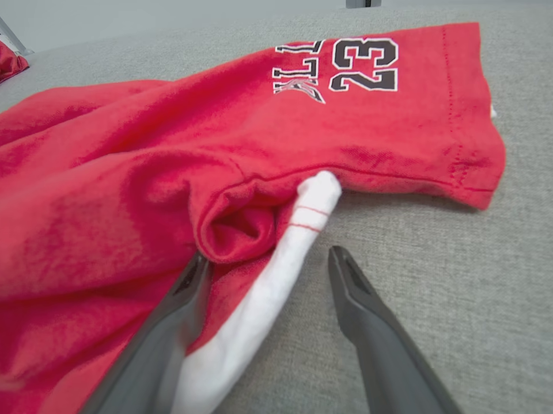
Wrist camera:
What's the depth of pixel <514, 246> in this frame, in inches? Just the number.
4.0

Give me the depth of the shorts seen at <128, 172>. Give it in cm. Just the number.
8.1

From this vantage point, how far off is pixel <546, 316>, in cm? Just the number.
8.7

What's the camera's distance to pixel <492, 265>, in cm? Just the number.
9.9

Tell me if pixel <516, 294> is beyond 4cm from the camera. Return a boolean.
true

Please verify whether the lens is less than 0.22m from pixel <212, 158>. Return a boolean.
true

